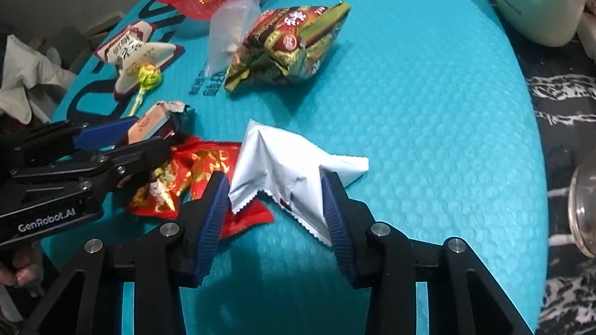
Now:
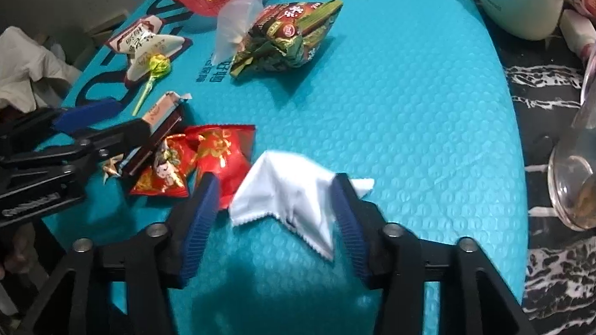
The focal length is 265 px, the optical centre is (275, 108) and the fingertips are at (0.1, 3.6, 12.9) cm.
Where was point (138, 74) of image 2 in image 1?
[128, 86]
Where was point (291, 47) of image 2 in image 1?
[293, 64]
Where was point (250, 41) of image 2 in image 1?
[246, 53]
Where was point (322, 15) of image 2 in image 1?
[327, 22]
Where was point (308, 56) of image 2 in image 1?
[313, 70]
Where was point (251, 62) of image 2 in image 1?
[248, 76]
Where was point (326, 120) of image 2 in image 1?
[335, 144]
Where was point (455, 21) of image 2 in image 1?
[473, 27]
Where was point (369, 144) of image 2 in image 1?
[383, 174]
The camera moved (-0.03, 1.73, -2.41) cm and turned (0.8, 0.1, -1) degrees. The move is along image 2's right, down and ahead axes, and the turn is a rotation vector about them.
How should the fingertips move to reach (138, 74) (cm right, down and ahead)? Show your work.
Match in image 1: (128, 86)
Lens distortion: too large to triangulate
Depth: about 28.4 cm
Right of the camera: about -16.3 cm
Down from the camera: about -4.1 cm
Offset = (right, down, depth) - fingertips = (-16.3, -4.1, 28.4) - (0.1, 3.6, 12.9) = (-16.4, -7.7, 15.5) cm
If I closed now, would that point be between the fingertips? no
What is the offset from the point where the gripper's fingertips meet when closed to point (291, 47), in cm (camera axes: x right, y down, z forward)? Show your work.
Match in image 1: (293, 64)
Lens distortion: small
Without the rotation = (293, 64) rotated by (-0.8, -0.1, 1) degrees = (293, 68)
Disparity in y = 68 - 47 = 21 px
Pixels from centre = 68 - 108 = -40 px
Depth = (focal length * move down - pixels from centre * move ahead) / disparity = (265 * 1.73 - (-40) * (-2.41)) / 21 = (458.45 - 96.4) / 21 = 362.05 / 21 = 17.2 cm
Right of the camera = (x - centre x) * depth / focal length = (291 - 275) * 17.2 / 265 = 1.0 cm
Down from the camera = (y - centre y) * depth / focal length = (47 - 108) * 17.2 / 265 = -4.0 cm
Offset = (right, down, depth) - fingertips = (1.0, -4.0, 17.2) - (0.1, 3.6, 12.9) = (0.9, -7.6, 4.3) cm
If I closed now, would that point be between the fingertips? no
